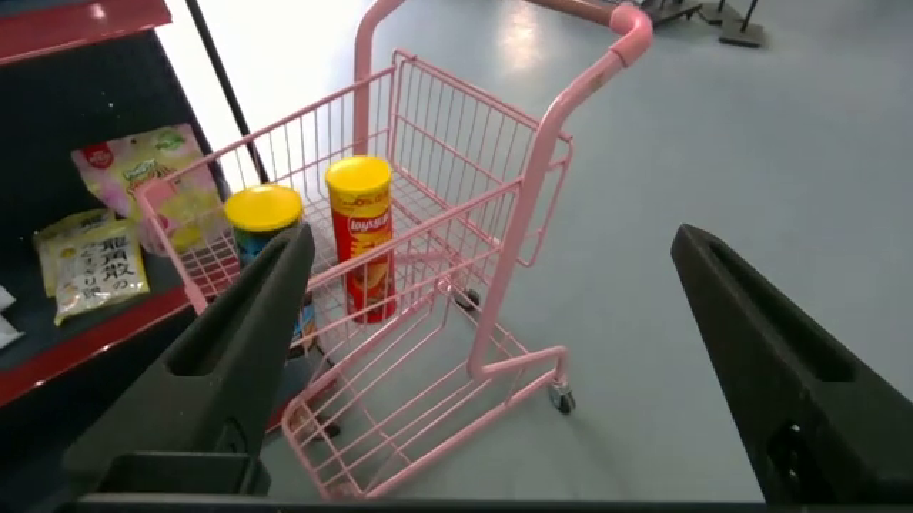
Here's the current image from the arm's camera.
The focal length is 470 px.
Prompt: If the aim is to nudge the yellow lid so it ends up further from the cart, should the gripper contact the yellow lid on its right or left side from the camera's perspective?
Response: right

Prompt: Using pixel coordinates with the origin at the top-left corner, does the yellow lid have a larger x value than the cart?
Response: no

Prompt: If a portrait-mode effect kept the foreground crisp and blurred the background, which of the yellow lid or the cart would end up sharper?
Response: the yellow lid

